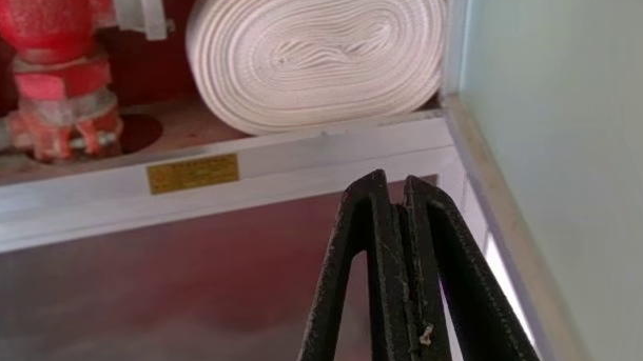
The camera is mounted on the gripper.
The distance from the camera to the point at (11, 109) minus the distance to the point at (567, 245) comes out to thirty-three centimetres.
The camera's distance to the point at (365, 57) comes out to seventy-four centimetres.
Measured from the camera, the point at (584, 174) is forty-four centimetres away.
